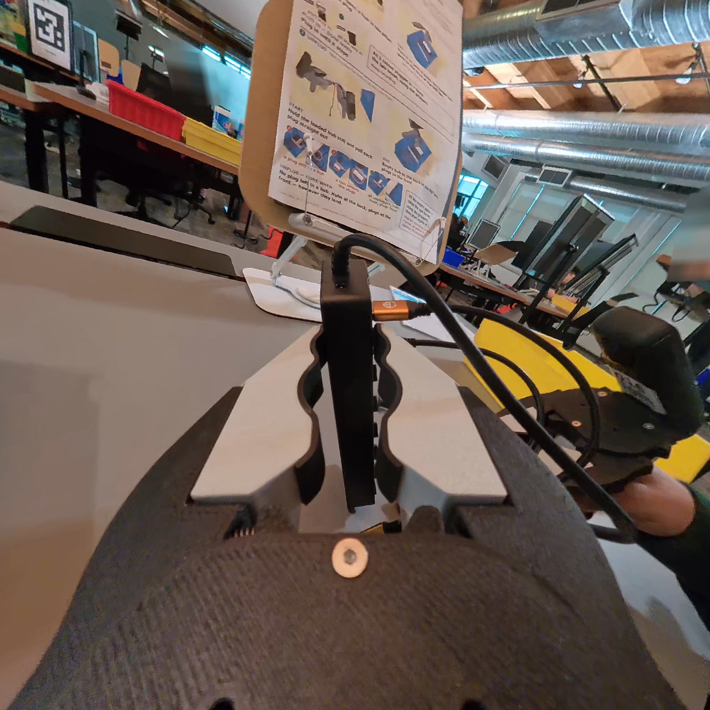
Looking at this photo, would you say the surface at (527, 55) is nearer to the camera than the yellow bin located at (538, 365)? Nope
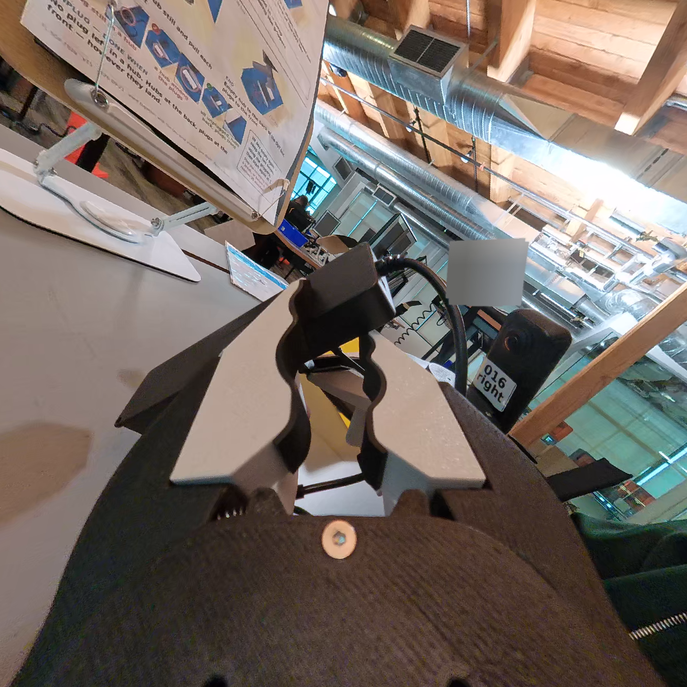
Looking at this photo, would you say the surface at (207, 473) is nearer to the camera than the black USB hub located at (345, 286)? Yep
